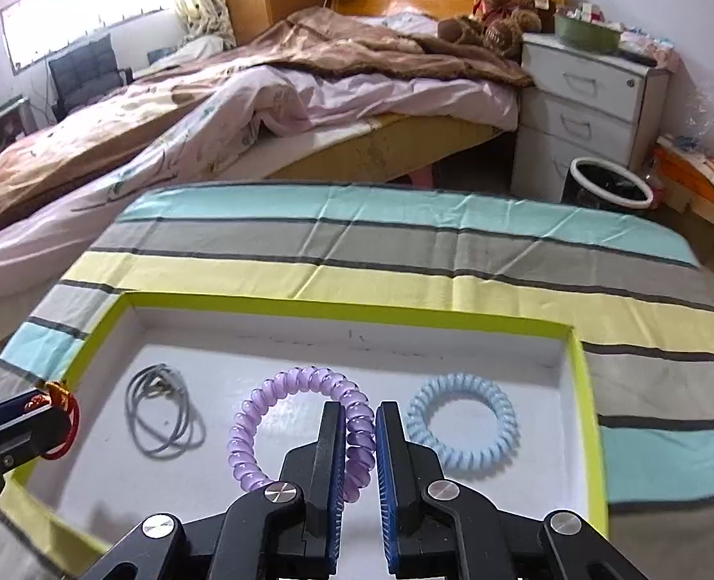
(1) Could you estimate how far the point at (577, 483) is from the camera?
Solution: ~0.141 m
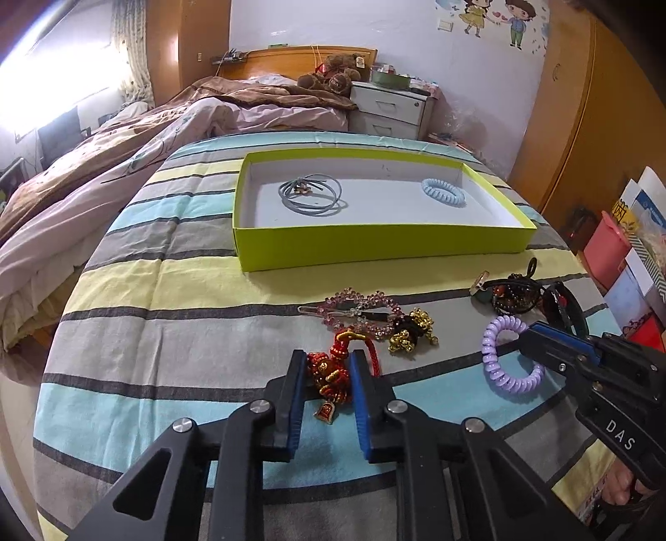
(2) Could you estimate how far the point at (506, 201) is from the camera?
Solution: ~0.229 m
